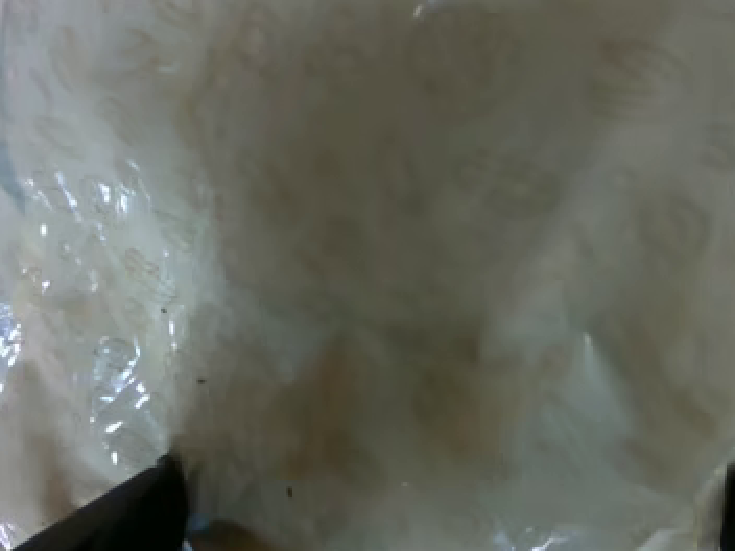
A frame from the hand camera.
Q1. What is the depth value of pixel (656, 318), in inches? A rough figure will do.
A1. 3 inches

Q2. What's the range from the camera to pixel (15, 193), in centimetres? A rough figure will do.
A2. 10 centimetres

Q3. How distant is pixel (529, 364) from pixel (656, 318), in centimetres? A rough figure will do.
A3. 2 centimetres

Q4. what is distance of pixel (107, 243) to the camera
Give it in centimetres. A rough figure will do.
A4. 10 centimetres

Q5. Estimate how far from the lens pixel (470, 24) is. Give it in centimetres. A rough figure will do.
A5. 8 centimetres

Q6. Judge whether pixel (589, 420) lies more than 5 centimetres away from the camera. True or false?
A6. true

